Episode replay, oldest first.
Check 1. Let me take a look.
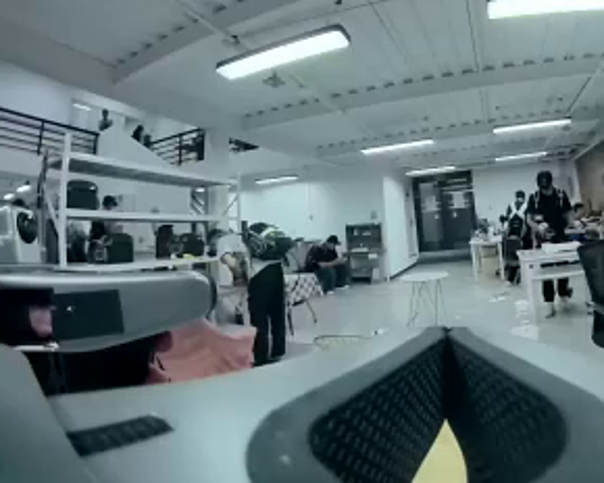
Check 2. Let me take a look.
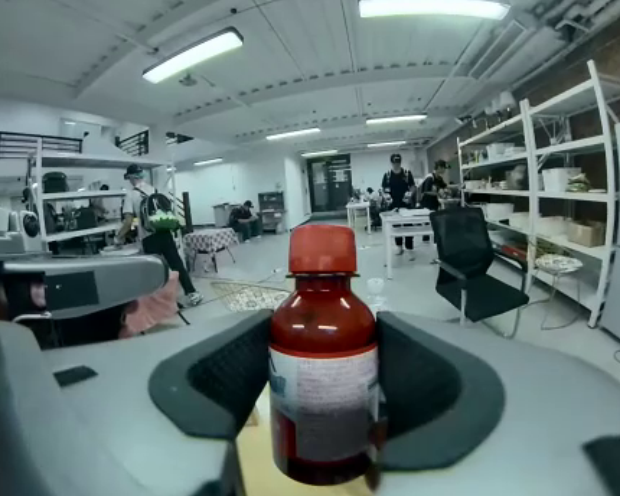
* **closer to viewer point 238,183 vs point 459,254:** point 459,254
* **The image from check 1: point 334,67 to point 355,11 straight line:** 0.98 m
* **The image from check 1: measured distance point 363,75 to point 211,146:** 2.28 m
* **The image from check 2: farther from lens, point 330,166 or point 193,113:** point 330,166
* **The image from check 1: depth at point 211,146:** 4.40 m
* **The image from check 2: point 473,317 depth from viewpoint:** 1.05 m
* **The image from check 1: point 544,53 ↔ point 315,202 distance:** 4.27 m
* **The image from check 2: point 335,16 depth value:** 1.36 m
